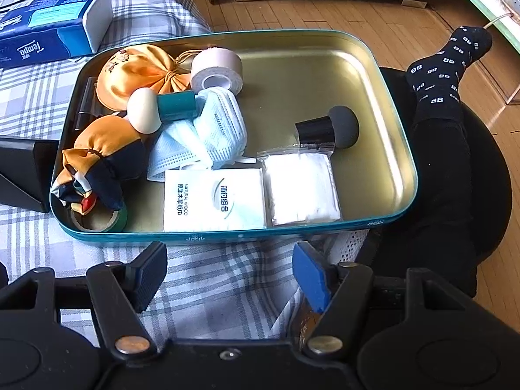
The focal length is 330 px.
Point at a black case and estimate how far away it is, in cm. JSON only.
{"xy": [9, 170], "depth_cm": 23.6}
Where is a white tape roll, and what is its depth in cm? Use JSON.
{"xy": [216, 65], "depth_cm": 27.3}
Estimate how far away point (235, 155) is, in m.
0.259
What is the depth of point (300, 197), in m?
0.242
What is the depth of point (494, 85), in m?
0.972
